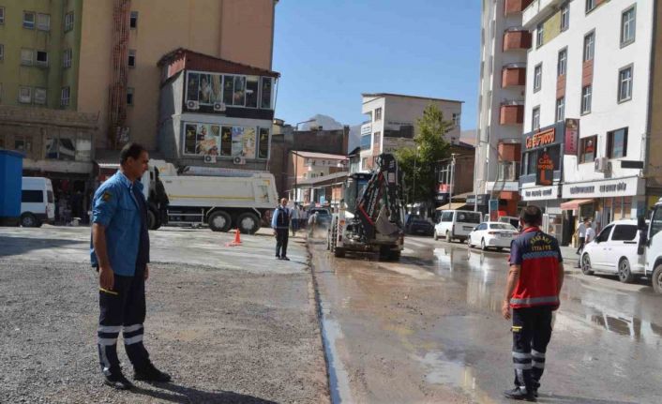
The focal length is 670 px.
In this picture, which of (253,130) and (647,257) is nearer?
(647,257)

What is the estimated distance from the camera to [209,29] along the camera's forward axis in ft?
180

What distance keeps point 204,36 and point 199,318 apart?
49.1 meters

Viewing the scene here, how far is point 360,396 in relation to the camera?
6105 millimetres

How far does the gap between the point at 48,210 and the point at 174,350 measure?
90.5 feet

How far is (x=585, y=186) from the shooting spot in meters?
37.4

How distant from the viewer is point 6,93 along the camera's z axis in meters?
52.1

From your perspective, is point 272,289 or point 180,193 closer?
point 272,289

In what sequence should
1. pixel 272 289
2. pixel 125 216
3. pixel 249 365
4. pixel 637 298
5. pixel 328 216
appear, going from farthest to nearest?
pixel 328 216 > pixel 637 298 > pixel 272 289 > pixel 249 365 > pixel 125 216

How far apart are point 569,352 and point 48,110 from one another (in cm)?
4483

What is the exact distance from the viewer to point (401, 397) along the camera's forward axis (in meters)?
6.09

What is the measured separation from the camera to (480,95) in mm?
60906

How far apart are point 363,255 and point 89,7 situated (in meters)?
36.6

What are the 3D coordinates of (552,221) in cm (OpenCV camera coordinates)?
(1409, 125, 4259)

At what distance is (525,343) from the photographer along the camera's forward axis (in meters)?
6.18

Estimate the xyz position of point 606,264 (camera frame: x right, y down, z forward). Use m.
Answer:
(8.27, 1.89, 20.16)

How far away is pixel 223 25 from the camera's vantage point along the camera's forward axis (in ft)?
180

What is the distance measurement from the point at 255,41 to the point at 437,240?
23.7 metres

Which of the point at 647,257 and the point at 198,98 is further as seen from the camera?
the point at 198,98

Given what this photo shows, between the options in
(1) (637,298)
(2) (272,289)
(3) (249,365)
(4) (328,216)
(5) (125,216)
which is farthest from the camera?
(4) (328,216)

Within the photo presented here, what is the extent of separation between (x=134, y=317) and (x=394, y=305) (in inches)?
278

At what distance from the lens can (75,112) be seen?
153ft

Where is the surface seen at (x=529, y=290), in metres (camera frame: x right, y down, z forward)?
(1.84, 0.82, 6.23)
